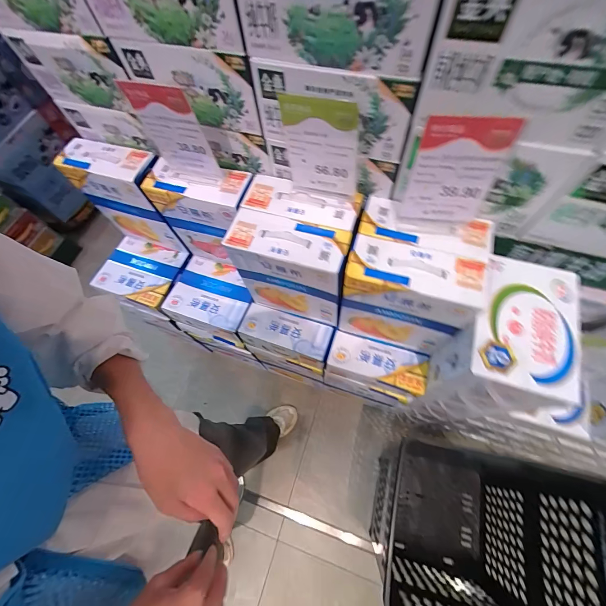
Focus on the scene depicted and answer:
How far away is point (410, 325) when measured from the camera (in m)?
0.722

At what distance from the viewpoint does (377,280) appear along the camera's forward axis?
0.592 meters

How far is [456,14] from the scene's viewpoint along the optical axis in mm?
381

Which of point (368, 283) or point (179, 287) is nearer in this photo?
point (368, 283)

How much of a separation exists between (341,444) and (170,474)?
1089mm

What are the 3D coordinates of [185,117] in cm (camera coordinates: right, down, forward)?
(-23.3, -36.5, 59.3)

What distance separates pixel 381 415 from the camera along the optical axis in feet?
4.231

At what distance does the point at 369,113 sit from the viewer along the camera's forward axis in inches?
20.57

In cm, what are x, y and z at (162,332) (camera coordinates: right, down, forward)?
(-66.6, 13.7, 141.9)

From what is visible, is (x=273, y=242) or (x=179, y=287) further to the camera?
(x=179, y=287)

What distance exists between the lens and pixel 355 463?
1.227m

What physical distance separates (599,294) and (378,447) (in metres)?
0.904

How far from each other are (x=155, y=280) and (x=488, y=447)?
1.323 metres

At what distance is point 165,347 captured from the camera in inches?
55.02

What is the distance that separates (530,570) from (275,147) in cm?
126.5

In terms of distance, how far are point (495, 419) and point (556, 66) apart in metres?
0.785

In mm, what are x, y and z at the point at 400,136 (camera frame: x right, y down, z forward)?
(177, -302, 544)

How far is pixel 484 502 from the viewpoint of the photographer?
3.438 feet

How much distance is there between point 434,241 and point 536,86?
10.84 inches

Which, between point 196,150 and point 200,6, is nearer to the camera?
point 200,6

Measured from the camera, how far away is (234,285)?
999mm

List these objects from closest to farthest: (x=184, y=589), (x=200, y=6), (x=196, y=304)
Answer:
(x=184, y=589), (x=200, y=6), (x=196, y=304)

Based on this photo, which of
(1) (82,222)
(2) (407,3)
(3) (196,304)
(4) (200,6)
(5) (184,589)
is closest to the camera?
(5) (184,589)
